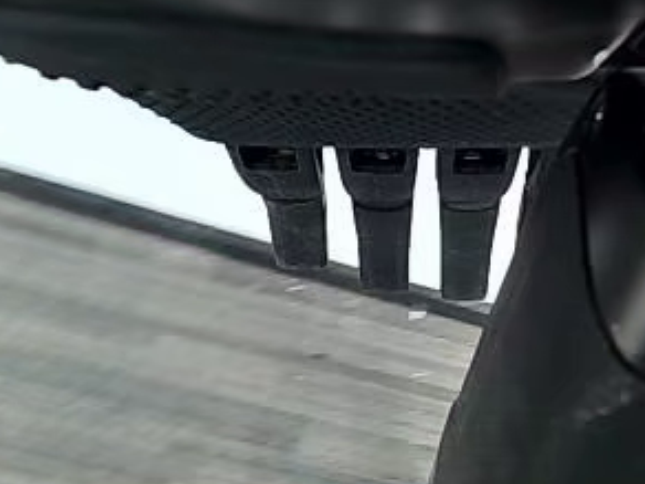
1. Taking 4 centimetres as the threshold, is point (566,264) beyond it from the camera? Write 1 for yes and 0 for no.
1
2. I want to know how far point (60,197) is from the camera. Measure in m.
about 0.666 metres
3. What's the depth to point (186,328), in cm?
about 63.5 centimetres
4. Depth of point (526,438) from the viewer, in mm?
about 68 millimetres
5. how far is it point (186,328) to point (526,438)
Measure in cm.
about 58.7 centimetres
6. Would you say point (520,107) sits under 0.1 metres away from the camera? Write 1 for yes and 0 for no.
1
